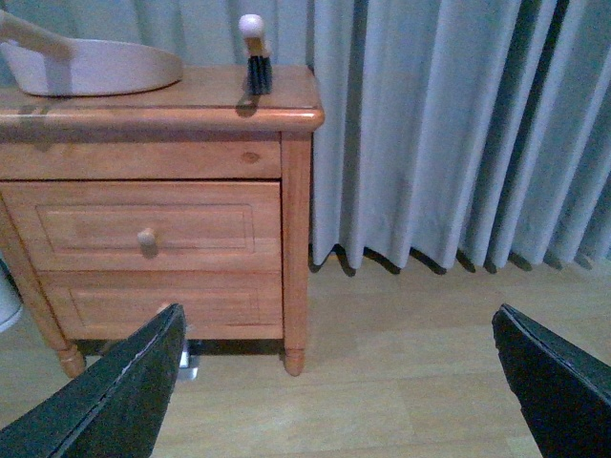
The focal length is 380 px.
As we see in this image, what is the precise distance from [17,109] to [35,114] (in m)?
0.027

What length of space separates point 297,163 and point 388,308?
0.559 metres

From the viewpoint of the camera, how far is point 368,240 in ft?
3.296

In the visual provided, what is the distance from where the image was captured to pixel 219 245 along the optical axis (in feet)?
1.850

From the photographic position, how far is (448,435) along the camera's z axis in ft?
2.124

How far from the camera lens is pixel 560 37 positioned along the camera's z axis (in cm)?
72.6

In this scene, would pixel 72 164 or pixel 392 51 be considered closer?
pixel 72 164

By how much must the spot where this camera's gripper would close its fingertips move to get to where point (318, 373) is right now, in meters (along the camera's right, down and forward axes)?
(0.017, 0.255, 0.650)

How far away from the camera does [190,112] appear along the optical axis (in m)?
0.459

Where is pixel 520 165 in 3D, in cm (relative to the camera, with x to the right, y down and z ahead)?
(48.2, -15.3, 84.6)

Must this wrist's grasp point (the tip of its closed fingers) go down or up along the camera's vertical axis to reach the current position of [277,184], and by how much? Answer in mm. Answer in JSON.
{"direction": "up", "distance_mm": 90}

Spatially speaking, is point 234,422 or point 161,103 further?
point 234,422

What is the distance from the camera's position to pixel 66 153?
19.09 inches

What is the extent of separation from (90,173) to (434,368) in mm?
710

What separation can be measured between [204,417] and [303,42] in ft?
2.414

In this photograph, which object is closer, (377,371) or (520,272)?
(377,371)

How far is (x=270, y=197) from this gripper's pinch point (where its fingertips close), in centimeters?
43.5

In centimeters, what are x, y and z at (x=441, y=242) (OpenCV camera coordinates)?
(33.1, 2.3, 92.4)

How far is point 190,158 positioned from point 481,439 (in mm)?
652

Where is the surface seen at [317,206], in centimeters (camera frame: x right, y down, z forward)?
(2.8, -6.4, 90.7)

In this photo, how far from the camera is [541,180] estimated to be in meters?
0.894

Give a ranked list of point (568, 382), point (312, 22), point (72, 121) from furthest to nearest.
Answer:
point (312, 22) → point (72, 121) → point (568, 382)

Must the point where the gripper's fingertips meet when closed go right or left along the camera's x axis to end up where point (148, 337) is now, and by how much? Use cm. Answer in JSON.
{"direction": "left", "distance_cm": 4.3}

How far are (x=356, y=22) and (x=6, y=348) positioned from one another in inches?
38.99

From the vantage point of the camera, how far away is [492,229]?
3.160 feet

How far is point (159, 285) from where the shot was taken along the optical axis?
59.1 centimetres

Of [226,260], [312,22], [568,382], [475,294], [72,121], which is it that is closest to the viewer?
[568,382]
